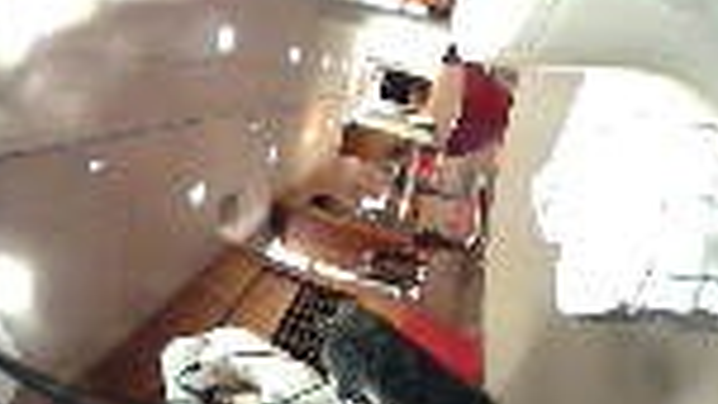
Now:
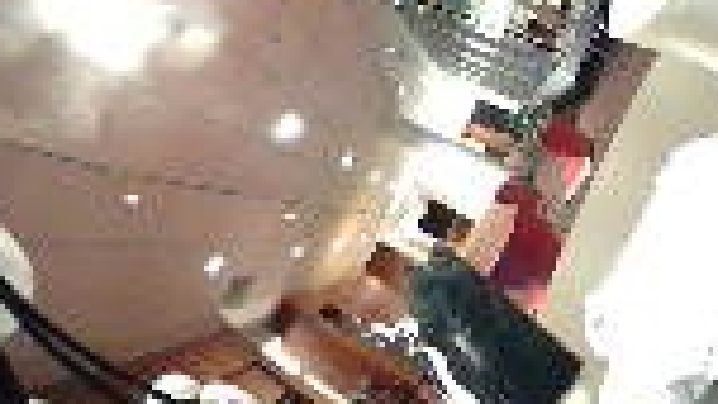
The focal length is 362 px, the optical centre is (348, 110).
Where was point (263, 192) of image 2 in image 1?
[222, 111]
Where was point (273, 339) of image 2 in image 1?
[274, 242]
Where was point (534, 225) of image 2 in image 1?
[485, 85]
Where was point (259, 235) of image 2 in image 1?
[231, 153]
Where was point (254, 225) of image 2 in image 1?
[224, 146]
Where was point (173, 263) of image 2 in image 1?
[158, 207]
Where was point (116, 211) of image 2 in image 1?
[89, 181]
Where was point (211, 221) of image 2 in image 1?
[181, 155]
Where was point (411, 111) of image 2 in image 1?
out of view
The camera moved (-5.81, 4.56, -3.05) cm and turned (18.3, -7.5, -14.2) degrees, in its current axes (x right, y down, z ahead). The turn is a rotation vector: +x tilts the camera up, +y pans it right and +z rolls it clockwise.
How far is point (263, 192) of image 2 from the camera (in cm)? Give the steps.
In image 1: (222, 111)
Lens distortion: small
Without the rotation = (222, 111) rotated by (-18.3, 7.5, 14.2) degrees = (258, 201)
Parallax in y = 201 - 192 = 9 px, too small to triangulate
Depth ≈ 397.1 cm
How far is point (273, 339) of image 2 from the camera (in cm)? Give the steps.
In image 1: (274, 242)
Lens distortion: too large to triangulate
Depth ≈ 505.6 cm
